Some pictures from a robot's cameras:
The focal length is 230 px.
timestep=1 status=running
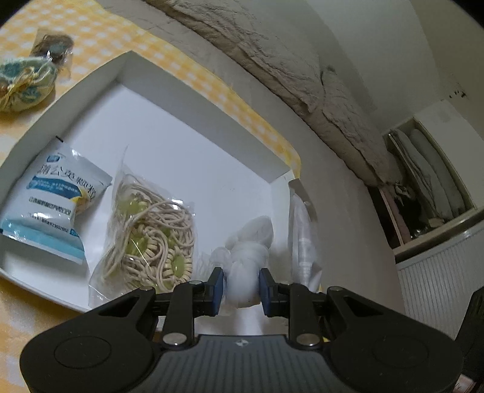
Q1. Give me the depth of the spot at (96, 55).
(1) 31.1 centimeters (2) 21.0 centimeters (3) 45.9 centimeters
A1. 2

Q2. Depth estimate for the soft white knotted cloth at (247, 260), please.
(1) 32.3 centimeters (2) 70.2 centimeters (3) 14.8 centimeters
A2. 3

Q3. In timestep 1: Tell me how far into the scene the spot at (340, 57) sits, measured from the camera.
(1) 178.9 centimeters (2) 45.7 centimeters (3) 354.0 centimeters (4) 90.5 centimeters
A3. 4

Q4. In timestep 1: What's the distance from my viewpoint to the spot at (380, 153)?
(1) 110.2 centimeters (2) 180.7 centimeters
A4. 1

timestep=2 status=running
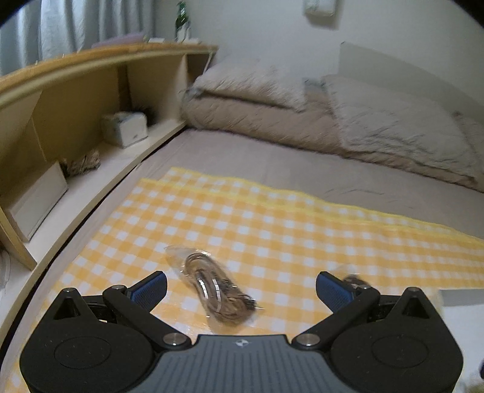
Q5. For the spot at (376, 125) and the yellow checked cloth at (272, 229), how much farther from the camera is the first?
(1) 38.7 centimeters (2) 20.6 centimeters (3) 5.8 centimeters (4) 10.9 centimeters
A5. 2

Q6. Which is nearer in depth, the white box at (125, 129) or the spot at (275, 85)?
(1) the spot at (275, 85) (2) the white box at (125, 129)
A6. 2

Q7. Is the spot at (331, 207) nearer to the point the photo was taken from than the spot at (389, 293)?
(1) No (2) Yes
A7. 1

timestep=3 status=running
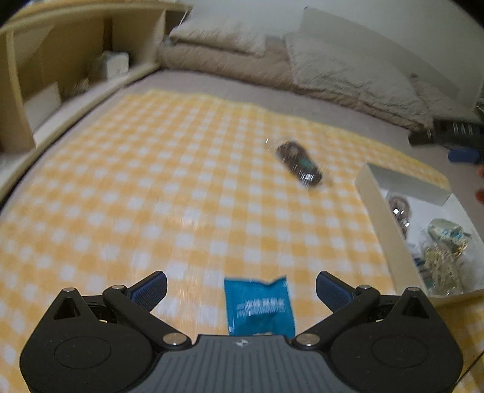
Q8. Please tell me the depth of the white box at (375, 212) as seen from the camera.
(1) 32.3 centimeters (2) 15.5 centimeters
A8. 1

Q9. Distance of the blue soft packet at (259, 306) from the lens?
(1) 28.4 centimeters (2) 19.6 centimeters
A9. 2

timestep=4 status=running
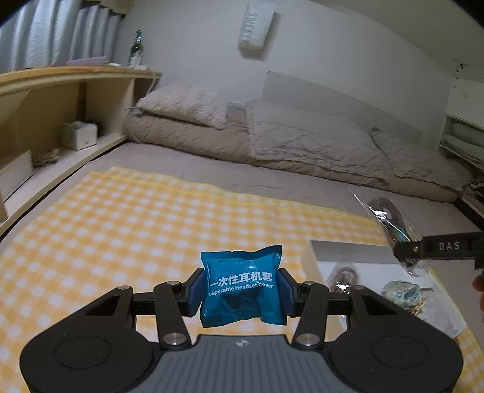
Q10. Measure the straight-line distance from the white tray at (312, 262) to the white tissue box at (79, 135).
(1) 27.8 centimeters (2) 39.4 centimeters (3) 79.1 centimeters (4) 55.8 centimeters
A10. 3

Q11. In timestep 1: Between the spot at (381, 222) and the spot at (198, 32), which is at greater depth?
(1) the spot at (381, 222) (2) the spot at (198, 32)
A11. 1

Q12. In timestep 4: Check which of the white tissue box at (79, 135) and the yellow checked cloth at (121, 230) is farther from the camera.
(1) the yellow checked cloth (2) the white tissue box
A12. 2

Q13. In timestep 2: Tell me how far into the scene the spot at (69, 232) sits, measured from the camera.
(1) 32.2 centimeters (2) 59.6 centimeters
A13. 1

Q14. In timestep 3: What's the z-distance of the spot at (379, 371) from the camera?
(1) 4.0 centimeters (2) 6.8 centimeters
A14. 1

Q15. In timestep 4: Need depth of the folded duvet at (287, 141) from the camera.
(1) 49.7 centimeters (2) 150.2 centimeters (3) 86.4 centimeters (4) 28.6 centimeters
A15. 3

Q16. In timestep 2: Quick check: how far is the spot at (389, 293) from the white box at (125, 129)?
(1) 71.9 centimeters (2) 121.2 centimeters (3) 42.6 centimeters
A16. 1

